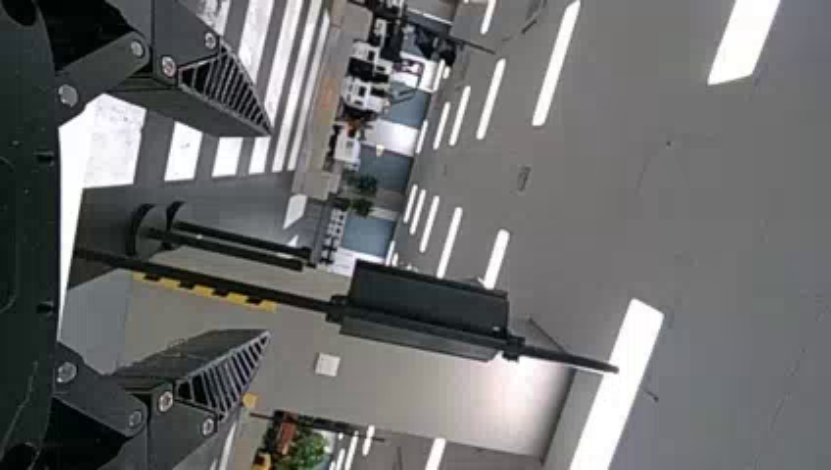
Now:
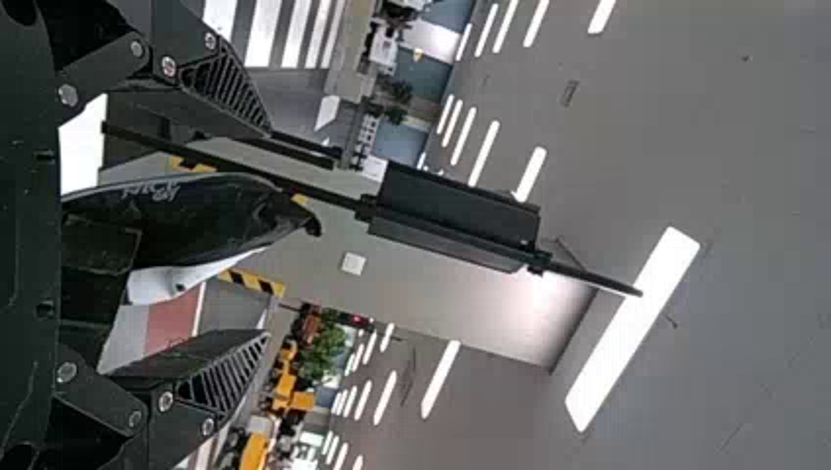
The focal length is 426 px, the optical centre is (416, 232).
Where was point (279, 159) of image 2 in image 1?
[246, 265]
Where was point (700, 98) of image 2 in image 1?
[639, 179]
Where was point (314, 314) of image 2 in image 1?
[289, 421]
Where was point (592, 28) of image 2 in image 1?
[536, 121]
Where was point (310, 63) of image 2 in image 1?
[277, 167]
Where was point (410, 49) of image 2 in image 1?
[372, 146]
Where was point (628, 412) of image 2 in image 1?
out of view
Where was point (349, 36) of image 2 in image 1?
[314, 139]
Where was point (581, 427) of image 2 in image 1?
out of view
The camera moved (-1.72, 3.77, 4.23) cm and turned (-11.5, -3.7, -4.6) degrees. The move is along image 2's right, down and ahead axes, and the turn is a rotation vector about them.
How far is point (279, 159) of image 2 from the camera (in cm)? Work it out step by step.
Match in image 1: (246, 265)
Lens distortion: small
With the camera's turn undone = (246, 265) rotated by (11.5, 3.7, 4.6) degrees = (277, 167)
Shift in y = 167 − 159 = 8 px, too small to triangulate
Depth by eye ≈ 252.0 cm
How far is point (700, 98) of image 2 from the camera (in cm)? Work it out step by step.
Match in image 1: (639, 179)
Lens distortion: small
With the camera's turn undone = (639, 179) rotated by (11.5, 3.7, 4.6) degrees = (694, 106)
Shift in y = 106 − 98 = 8 px, too small to triangulate
Depth by eye ≈ 229.7 cm
